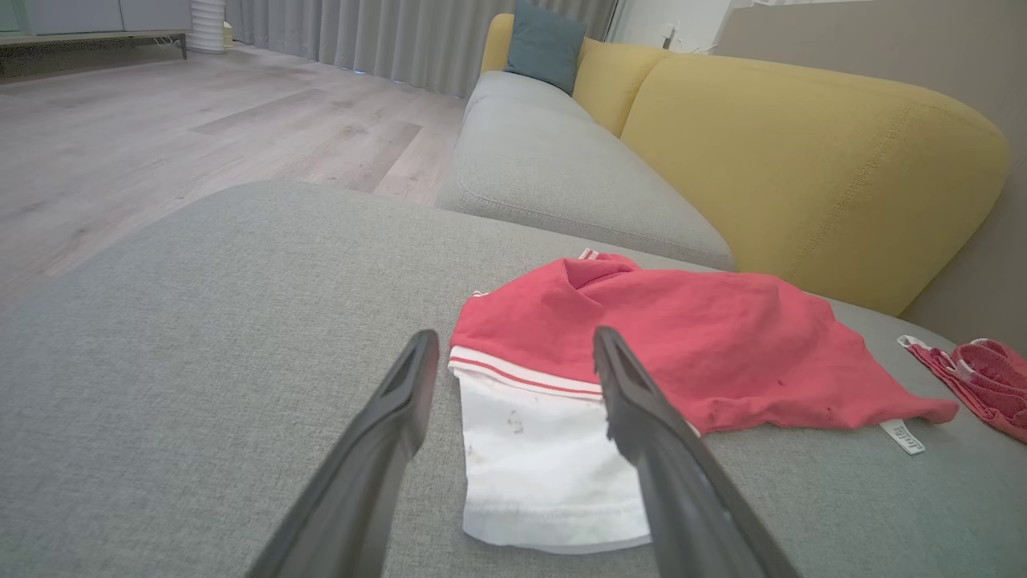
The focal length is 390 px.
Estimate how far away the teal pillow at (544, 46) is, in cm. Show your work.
Actual size ≈ 42.7 cm
Endpoints: (511, 39), (577, 53)
Size in the image = √((577 - 511)² + (53 - 39)²) = 67 px
Distance = focal length × actual size / size in the image = 390 × 42.7 / 67 = 248.6 cm
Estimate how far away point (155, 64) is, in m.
2.012
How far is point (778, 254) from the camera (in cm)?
70.3
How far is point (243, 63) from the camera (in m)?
2.506
